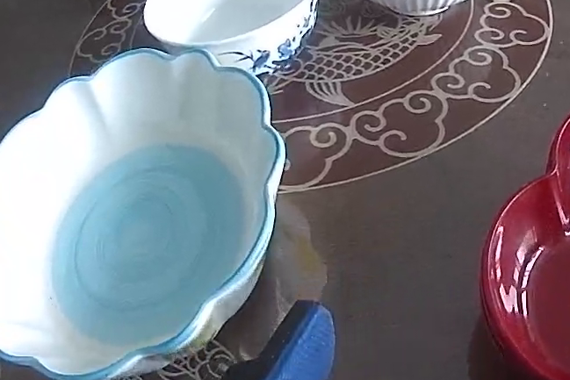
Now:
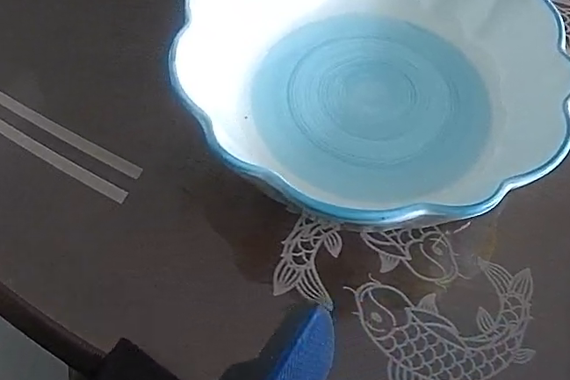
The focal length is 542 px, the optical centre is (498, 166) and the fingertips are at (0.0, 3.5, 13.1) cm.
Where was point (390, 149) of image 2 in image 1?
[163, 282]
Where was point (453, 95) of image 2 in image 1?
[206, 203]
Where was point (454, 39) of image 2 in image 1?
[203, 144]
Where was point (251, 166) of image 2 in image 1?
[20, 358]
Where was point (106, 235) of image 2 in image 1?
out of view
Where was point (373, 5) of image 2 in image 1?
[130, 143]
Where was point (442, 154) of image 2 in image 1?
[207, 266]
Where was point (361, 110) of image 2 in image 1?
[133, 255]
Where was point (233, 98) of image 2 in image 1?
[39, 288]
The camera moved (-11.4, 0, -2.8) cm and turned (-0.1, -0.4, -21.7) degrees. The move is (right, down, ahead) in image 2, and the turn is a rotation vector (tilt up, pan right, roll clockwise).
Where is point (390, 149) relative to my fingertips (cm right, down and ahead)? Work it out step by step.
Same point in image 1: (163, 282)
Lens distortion: too large to triangulate
Depth: about 23.6 cm
Right of the camera = (x - centre x) * depth / focal length = (390 - 498) * 23.6 / 542 = -4.7 cm
Down from the camera = (y - centre y) * depth / focal length = (149 - 166) * 23.6 / 542 = -0.7 cm
Offset = (right, down, depth) - fingertips = (-4.7, -0.7, 23.6) - (0.0, 3.5, 13.1) = (-4.7, -4.2, 10.5) cm
Would closing now pinch that exact spot? no
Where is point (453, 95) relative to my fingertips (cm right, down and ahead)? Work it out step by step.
Same point in image 1: (206, 203)
Lens distortion: too large to triangulate
Depth: about 26.5 cm
Right of the camera = (x - centre x) * depth / focal length = (453 - 498) * 26.5 / 542 = -2.2 cm
Down from the camera = (y - centre y) * depth / focal length = (95 - 166) * 26.5 / 542 = -3.5 cm
Offset = (right, down, depth) - fingertips = (-2.2, -3.5, 26.5) - (0.0, 3.5, 13.1) = (-2.2, -7.0, 13.4) cm
Would closing now pinch that exact spot? no
